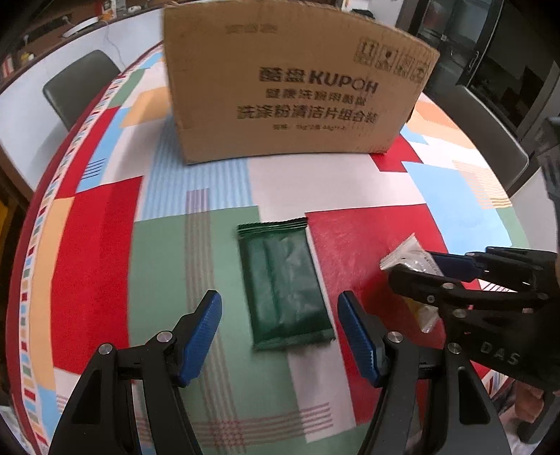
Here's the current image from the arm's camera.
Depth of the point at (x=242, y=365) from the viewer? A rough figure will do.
Approx. 120 mm.
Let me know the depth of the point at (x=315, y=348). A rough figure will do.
Approx. 130 mm.
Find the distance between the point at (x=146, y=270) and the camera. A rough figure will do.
Approx. 142 mm.
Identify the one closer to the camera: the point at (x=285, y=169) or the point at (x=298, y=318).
The point at (x=298, y=318).
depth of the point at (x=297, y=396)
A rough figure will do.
Approx. 111 mm.
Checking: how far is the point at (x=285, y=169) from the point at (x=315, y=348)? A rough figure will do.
Approx. 159 mm.
